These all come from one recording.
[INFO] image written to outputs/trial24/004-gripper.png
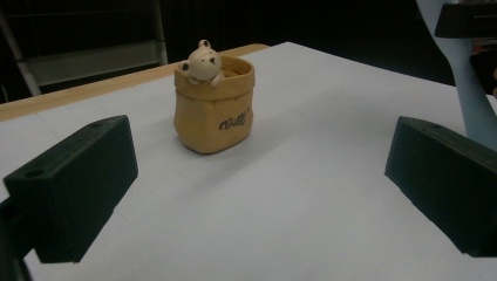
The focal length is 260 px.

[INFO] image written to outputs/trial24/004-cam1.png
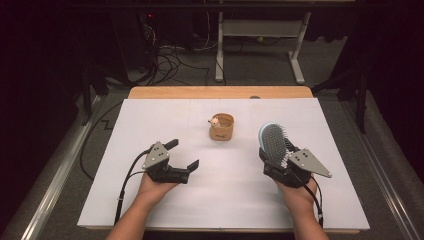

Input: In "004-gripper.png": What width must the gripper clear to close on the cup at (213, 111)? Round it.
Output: 0.07 m
